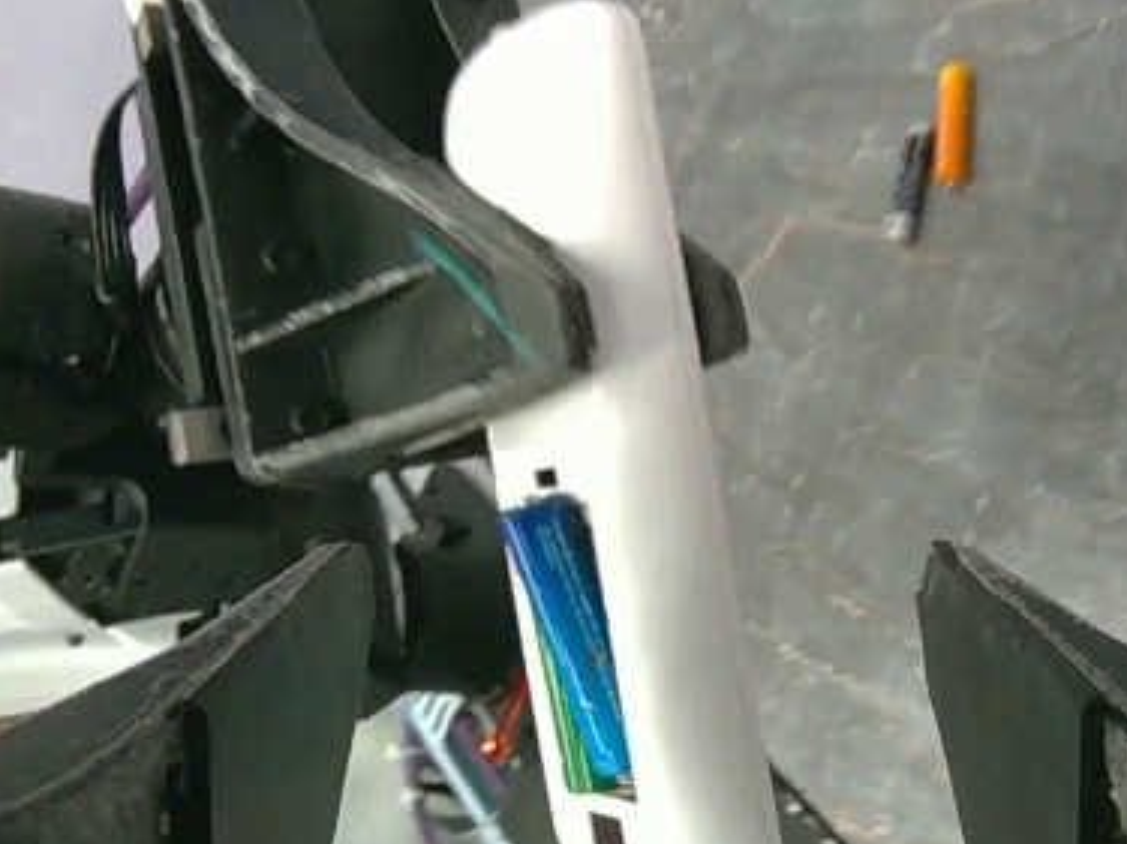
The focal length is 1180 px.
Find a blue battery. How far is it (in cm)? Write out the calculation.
Pixel: (548, 533)
Endpoints: (538, 498), (607, 775)
Size in pixels = sqrt((607 - 538)^2 + (775 - 498)^2) = 285 px
True size: about 4.2 cm
Depth = focal length * true size / size in pixels = 1180 * 4.2 / 285 = 17.4 cm
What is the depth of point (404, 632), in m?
0.467
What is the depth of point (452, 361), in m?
0.176
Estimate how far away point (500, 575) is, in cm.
51.4
